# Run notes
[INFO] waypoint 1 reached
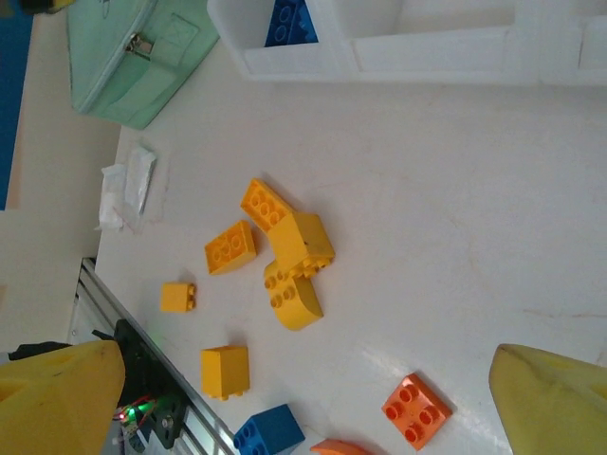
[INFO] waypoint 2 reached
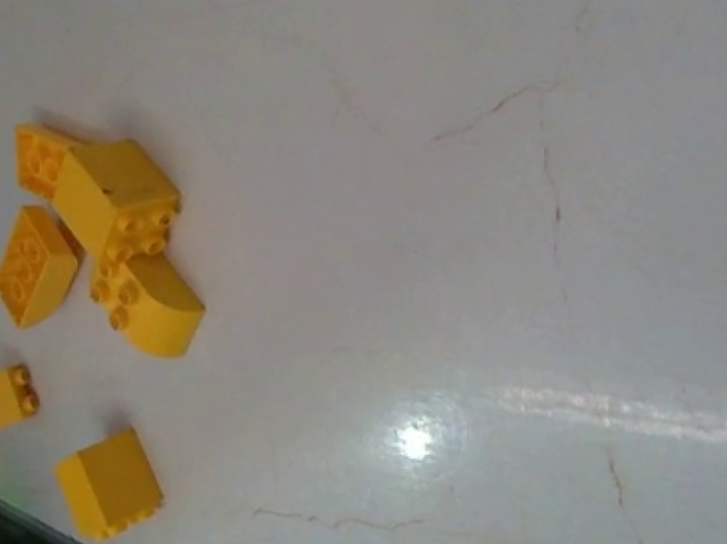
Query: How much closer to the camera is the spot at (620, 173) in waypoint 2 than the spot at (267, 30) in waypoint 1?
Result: 12.7 cm
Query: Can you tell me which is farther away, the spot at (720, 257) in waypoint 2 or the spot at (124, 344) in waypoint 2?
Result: the spot at (124, 344) in waypoint 2
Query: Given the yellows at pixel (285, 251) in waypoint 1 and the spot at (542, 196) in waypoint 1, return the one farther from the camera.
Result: the yellows at pixel (285, 251) in waypoint 1
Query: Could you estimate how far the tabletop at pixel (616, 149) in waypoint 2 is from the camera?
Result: 19.8 cm
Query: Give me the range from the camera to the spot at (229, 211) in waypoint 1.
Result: 38.7 cm
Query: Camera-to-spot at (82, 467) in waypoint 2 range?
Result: 36.9 cm
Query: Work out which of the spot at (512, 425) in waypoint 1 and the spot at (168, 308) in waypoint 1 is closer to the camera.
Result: the spot at (512, 425) in waypoint 1
